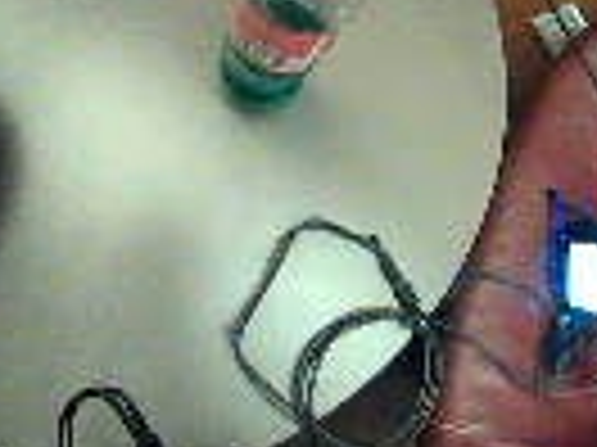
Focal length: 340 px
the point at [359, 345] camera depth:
32 cm.
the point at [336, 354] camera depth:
31 cm.
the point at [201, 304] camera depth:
29 cm.
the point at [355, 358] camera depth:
32 cm.
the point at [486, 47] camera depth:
38 cm.
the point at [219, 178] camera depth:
30 cm.
